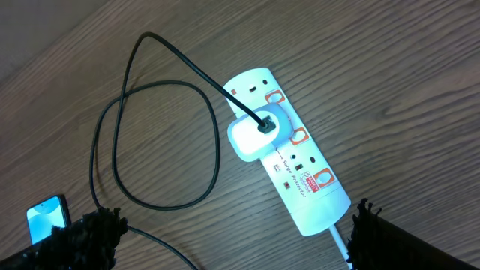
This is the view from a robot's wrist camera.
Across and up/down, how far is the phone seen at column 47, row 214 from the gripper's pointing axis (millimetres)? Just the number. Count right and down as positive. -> (-304, 205)
